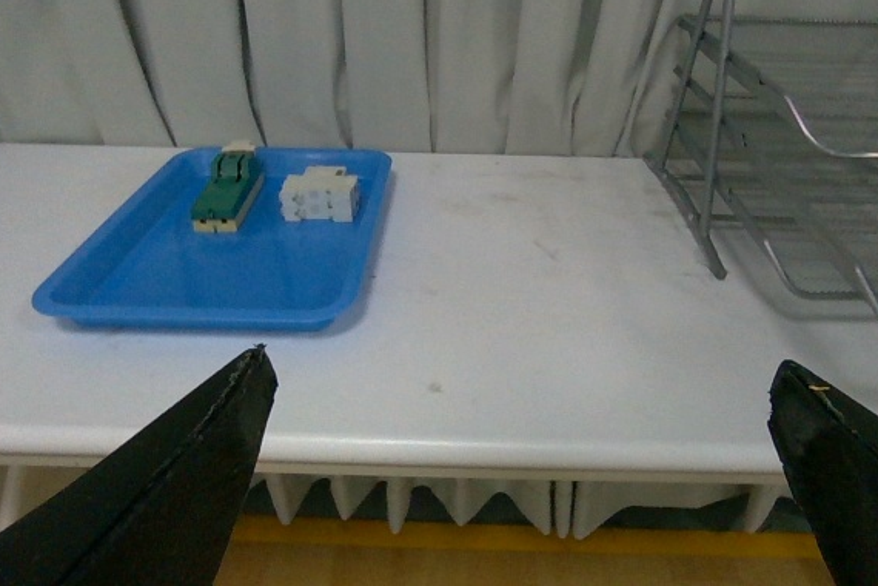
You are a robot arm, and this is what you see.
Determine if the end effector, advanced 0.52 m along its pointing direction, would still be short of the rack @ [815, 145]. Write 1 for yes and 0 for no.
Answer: 0
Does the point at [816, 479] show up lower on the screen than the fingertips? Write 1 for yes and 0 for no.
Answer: 1.
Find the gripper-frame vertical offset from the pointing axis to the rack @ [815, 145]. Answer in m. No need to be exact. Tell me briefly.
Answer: Move 0.10 m down.
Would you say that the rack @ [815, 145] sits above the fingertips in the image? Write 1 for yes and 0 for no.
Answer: 1.
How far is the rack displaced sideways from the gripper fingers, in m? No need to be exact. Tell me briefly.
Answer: Roughly 0.25 m to the right.
